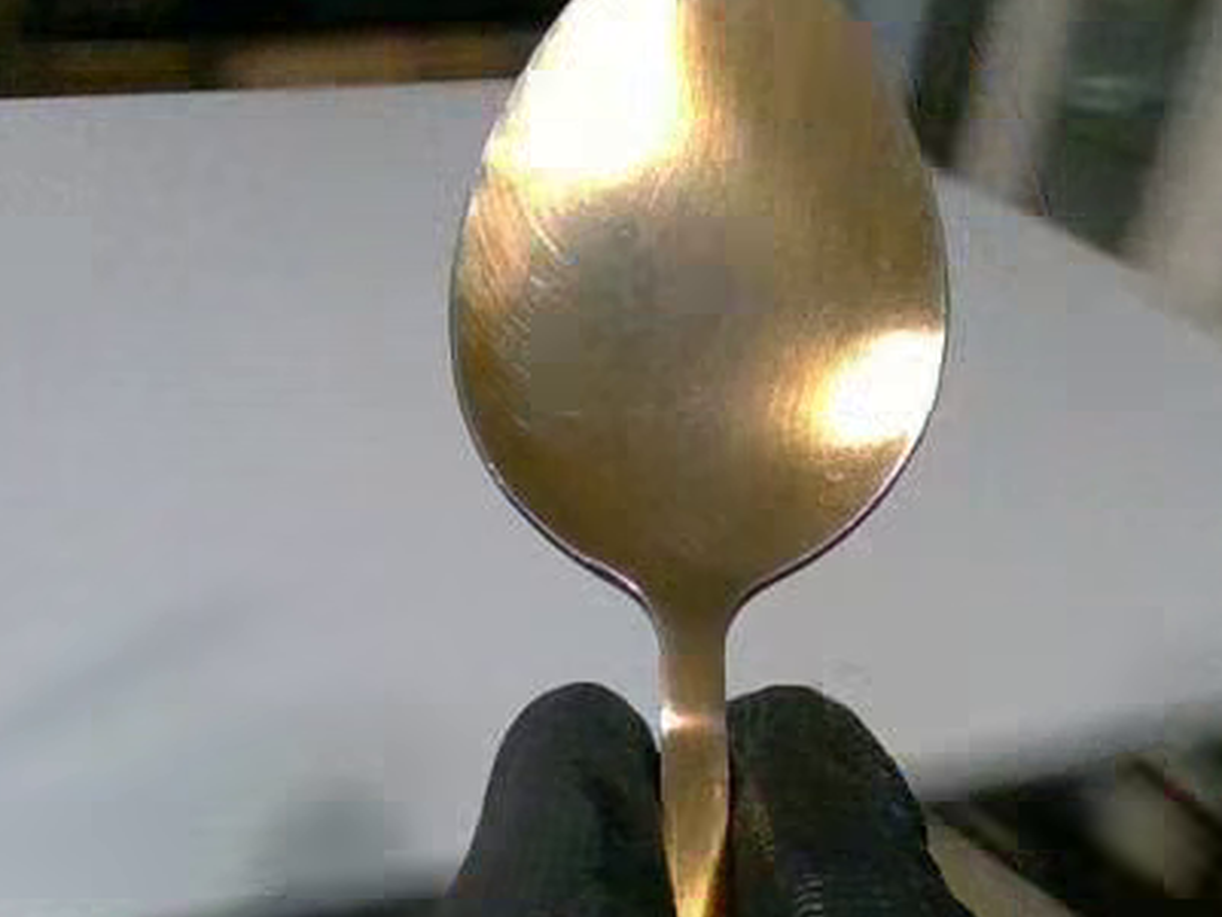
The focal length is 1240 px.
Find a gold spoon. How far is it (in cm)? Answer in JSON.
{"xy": [696, 324], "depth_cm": 11.1}
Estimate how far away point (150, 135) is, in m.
0.835
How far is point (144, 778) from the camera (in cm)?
29.1
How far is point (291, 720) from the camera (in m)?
0.307
